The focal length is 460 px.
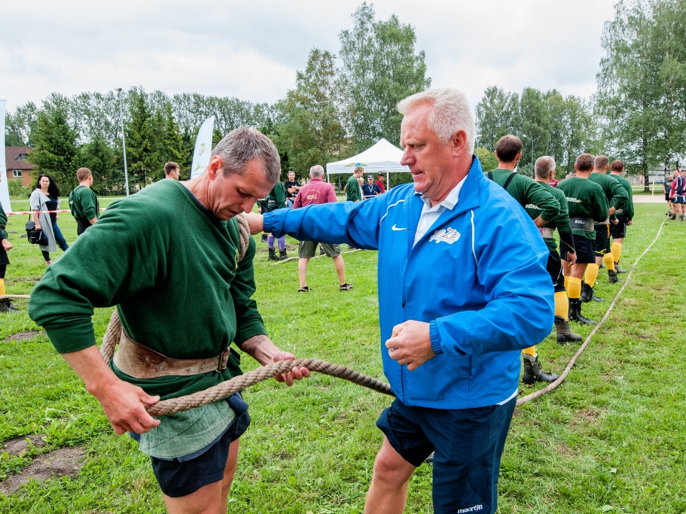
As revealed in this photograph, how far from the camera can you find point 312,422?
366cm

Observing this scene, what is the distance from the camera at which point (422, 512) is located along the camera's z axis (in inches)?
106

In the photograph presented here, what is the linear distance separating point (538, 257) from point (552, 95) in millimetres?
74302

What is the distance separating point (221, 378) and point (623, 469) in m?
2.76

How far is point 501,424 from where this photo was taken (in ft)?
6.26

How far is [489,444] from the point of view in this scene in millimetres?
1853

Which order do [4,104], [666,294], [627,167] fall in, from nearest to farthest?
[666,294], [4,104], [627,167]

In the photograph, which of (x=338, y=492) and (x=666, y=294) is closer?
(x=338, y=492)

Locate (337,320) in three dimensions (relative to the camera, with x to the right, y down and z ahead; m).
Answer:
(-0.07, 0.85, 6.19)

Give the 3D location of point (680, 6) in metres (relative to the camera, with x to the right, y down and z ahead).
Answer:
(22.30, -16.57, 29.91)

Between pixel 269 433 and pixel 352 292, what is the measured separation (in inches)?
167

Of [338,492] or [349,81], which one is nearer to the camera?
[338,492]

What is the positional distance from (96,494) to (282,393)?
1620 millimetres

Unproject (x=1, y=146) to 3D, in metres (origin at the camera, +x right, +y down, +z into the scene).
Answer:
(-9.42, -3.06, 12.79)

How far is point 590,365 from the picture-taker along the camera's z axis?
15.6 feet

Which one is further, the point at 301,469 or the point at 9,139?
the point at 9,139

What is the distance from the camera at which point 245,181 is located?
172cm

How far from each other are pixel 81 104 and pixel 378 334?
263 feet

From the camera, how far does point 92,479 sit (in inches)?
119

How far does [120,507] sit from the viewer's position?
2758mm

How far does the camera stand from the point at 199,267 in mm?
1712

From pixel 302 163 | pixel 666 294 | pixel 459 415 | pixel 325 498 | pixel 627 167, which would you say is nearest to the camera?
pixel 459 415

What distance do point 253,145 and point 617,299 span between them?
702cm
